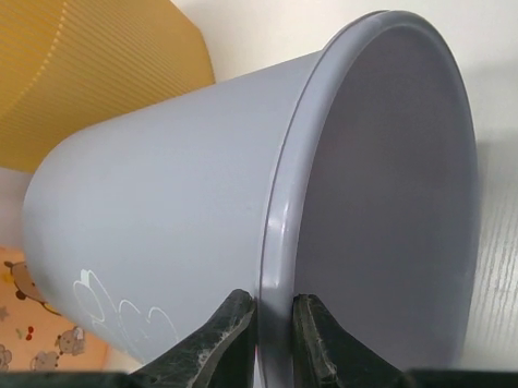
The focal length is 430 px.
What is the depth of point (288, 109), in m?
0.14
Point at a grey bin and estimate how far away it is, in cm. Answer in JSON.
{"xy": [168, 190], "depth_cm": 17.0}
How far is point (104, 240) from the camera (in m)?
0.20
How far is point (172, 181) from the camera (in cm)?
16.9
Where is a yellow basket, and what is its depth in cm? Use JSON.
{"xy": [39, 67], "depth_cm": 32.5}
